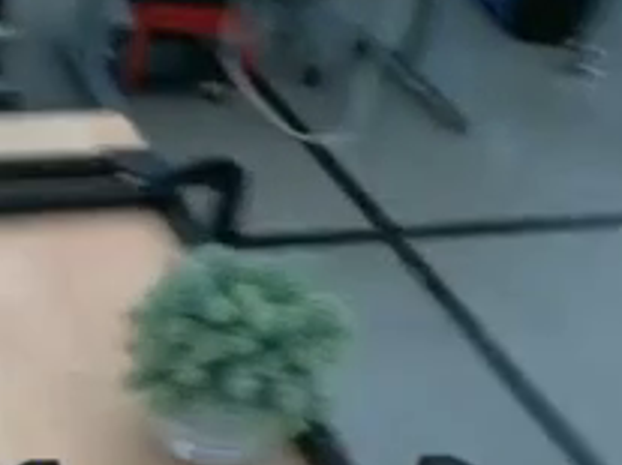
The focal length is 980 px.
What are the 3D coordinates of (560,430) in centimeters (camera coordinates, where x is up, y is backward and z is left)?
(-42.5, -215.1, -51.7)

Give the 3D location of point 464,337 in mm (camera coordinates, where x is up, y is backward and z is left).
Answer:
(-250, -2353, -344)

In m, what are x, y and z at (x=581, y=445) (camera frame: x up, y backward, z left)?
(-0.450, -2.120, -0.552)

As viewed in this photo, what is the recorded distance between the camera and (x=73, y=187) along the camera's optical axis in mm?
878

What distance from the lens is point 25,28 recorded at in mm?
3125

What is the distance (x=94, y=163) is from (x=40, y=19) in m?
2.468

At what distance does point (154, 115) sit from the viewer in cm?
294.9

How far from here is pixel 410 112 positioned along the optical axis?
3.363 metres

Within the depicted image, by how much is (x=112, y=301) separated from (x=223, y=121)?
2.267m

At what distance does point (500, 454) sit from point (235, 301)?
5.085ft

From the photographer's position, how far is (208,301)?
0.599 metres

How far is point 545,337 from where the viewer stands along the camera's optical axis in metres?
2.436

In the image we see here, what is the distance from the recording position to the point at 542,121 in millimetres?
3521

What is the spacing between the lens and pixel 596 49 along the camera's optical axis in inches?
156.31

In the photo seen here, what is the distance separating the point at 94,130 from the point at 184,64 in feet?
7.118

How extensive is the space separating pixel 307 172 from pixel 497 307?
0.687 meters

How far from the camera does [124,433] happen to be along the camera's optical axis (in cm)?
66.1
